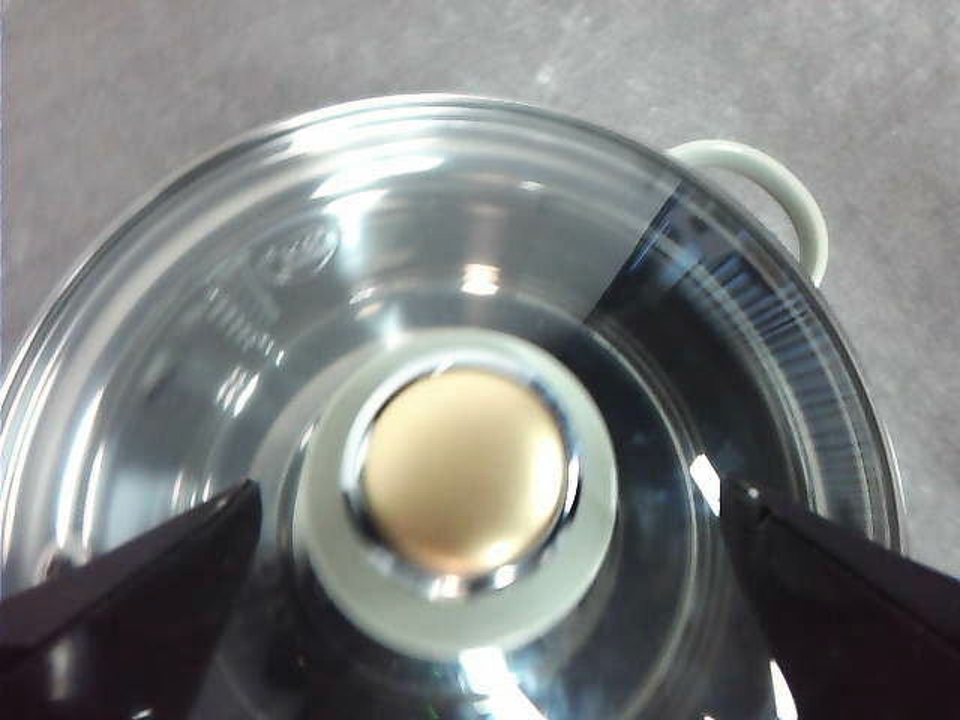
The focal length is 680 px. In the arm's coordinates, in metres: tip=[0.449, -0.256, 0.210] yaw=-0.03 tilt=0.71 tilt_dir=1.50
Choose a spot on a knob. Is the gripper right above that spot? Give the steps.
Knob: pixel (467, 512)
Where the gripper would land: (490, 498)
Gap right in the image: about -0.004 m
Gap up in the image: about -0.004 m
Image right, in the arm's axes = (cos(yaw), sin(yaw)) = (cos(-0.03), sin(-0.03)) = (1.000, -0.030)
Image up, in the arm's axes = (-sin(yaw), cos(yaw)) = (0.030, 1.000)
Move = gap right * image right + gap up * image up = -0.004 * (1.000, -0.030) + (-0.004) * (0.030, 1.000) = (-0.004, -0.004) m
Target = tip + move = (0.449, -0.256) + (-0.004, -0.004) = (0.445, -0.260) m
Length of the move = sqrt((-0.004)^2 + (-0.004)^2) = 0.006 m
Lined up (within 0.02 m)? 0.006 < 0.02, so yes
